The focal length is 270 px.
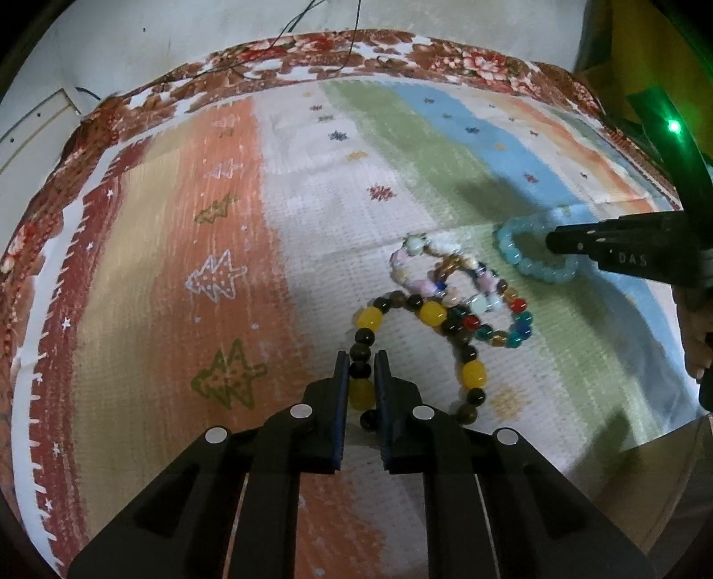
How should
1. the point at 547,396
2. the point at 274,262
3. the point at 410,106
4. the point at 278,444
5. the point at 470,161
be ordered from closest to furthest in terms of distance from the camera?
the point at 278,444
the point at 547,396
the point at 274,262
the point at 470,161
the point at 410,106

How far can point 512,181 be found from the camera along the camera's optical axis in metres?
0.240

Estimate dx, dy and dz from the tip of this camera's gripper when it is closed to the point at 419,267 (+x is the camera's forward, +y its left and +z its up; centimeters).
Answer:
(3.7, -3.6, 5.1)

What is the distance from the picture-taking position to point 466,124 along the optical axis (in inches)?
12.42

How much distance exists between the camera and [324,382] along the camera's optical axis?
97 millimetres

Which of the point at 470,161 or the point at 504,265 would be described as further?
the point at 470,161

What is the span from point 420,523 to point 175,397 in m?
0.136

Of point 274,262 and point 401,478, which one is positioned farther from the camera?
point 274,262

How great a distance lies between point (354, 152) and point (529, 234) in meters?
0.179

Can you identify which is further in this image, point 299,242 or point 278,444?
point 299,242

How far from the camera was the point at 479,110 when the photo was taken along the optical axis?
1.209 ft

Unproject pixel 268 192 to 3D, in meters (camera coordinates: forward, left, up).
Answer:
(0.204, 0.075, 0.083)

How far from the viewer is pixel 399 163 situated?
0.238 meters

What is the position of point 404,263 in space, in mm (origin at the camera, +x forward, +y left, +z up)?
(170, -27, 19)

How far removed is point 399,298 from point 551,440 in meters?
0.124

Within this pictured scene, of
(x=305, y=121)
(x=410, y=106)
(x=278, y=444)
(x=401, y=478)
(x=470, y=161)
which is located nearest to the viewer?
(x=278, y=444)

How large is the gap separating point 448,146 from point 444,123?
7.9 cm

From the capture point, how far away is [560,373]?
13.2 cm

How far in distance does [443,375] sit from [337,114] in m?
0.335

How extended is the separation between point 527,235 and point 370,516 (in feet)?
0.734

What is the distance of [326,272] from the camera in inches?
6.44

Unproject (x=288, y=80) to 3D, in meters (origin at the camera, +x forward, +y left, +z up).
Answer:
(0.407, 0.144, 0.423)

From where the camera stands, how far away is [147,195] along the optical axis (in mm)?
210

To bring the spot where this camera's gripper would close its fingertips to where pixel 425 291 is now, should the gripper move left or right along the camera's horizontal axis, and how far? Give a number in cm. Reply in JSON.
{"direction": "right", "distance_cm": 3.8}

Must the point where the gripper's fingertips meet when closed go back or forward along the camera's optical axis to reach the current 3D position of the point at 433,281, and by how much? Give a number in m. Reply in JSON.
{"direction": "forward", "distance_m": 0.032}

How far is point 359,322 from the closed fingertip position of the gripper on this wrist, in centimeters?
2.3

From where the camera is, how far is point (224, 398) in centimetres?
11.8
